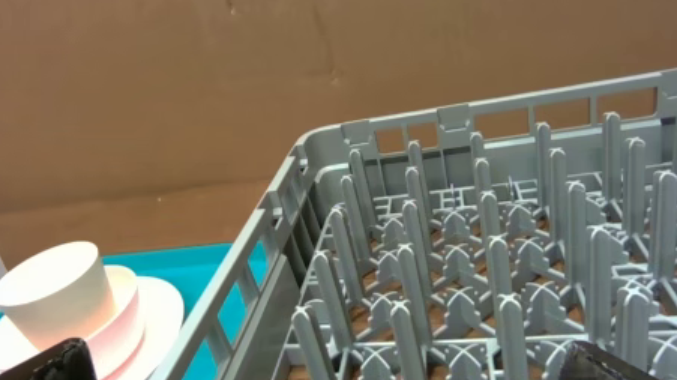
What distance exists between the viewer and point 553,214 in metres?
0.388

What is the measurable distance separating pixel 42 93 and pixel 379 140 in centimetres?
51.7

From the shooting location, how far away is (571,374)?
9.3cm

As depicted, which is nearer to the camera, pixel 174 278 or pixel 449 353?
pixel 449 353

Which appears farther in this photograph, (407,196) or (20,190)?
(20,190)

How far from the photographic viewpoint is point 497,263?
0.345 metres

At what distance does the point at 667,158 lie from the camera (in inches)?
17.31

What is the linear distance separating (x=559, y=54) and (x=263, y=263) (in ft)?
1.263

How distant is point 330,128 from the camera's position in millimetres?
487

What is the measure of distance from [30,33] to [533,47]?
648mm

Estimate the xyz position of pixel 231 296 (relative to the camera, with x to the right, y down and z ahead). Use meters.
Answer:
(-0.078, 0.078, 0.357)

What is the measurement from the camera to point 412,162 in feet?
1.539

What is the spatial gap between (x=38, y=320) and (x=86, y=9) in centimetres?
44.6

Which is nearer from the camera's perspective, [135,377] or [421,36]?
[135,377]

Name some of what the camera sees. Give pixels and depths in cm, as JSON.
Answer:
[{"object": "dish rack", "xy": [524, 265], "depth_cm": 36.8}]

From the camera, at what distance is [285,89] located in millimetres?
609

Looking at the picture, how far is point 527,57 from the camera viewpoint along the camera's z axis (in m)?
0.532

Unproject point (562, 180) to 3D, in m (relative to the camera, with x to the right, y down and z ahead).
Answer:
(0.169, -0.007, 0.371)
